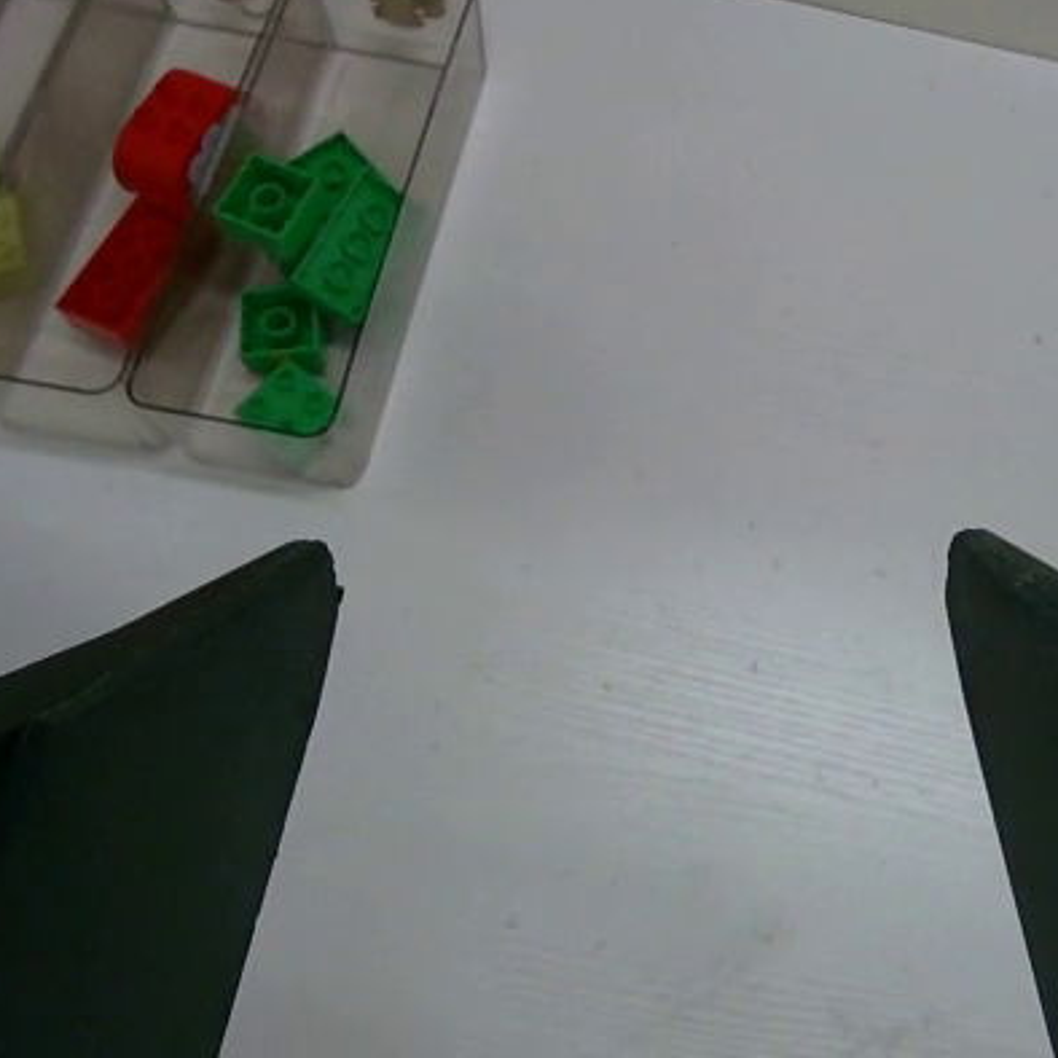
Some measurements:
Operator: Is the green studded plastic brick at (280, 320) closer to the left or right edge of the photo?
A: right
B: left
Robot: B
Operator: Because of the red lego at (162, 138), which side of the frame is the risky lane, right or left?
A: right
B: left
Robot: B
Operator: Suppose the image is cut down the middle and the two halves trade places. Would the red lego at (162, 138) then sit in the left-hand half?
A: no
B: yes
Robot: A
